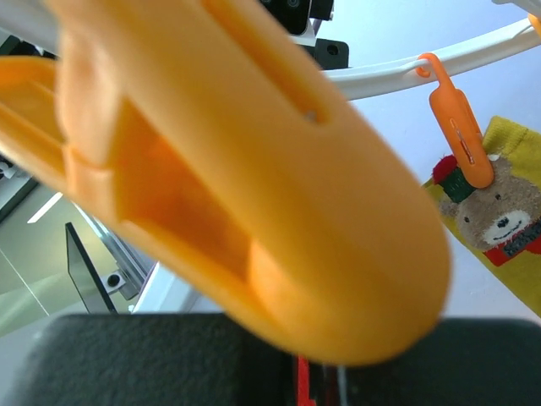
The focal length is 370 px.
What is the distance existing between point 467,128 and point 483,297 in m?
0.57

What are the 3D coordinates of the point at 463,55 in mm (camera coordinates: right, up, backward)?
(106, 81, -190)

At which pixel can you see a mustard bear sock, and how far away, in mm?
[537,254], 184 mm

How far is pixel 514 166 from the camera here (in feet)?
0.59

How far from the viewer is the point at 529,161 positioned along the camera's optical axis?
0.18 meters

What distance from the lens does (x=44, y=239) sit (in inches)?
115.40

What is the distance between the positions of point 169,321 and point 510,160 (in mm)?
202

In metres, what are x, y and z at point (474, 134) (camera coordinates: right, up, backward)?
(0.103, 0.035, -0.175)

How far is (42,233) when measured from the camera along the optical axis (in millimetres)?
2928

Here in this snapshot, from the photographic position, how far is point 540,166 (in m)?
0.17

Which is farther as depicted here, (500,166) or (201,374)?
(500,166)

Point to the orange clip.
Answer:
[224, 169]

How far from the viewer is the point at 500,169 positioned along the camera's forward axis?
18.3cm

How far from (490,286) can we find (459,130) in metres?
0.56

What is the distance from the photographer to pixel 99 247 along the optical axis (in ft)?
2.71

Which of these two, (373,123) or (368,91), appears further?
(373,123)

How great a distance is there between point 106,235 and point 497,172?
2.594ft

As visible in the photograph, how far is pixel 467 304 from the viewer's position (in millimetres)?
628

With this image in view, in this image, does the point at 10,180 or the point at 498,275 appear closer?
the point at 498,275
